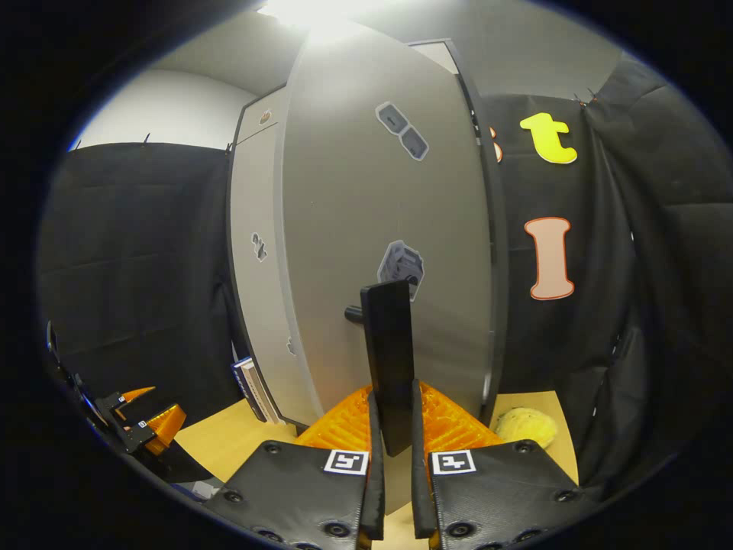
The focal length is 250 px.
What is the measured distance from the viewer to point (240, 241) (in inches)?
18.73

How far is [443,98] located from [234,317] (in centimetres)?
137.7

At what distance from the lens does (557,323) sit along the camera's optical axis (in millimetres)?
667

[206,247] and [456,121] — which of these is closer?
[456,121]

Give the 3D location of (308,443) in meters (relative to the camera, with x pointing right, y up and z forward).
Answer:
(-0.026, -0.075, 0.074)

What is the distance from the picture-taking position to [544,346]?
69.1 cm

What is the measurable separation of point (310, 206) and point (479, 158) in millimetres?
244

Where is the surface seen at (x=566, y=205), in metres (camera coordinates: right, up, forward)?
(0.685, 0.285, 0.614)

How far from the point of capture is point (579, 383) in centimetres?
59.6

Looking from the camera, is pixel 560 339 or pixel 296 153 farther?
pixel 560 339

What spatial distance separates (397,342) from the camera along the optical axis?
12.5cm

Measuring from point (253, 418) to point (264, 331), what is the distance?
1.708ft

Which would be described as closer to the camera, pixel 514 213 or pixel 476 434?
pixel 476 434

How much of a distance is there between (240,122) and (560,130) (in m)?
1.10

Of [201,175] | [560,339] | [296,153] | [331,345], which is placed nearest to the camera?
[296,153]

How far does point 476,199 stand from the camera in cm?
24.7

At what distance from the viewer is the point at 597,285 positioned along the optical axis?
57.7 centimetres

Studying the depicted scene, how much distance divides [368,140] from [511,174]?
31.69 inches

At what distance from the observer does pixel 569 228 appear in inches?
24.43

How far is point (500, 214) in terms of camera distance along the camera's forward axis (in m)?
0.26

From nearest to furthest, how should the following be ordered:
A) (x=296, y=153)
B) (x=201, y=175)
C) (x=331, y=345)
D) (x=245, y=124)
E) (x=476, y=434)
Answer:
1. (x=476, y=434)
2. (x=296, y=153)
3. (x=331, y=345)
4. (x=245, y=124)
5. (x=201, y=175)

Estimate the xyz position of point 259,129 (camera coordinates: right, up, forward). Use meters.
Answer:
(-0.255, 0.368, 0.424)

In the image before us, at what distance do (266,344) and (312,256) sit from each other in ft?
1.48
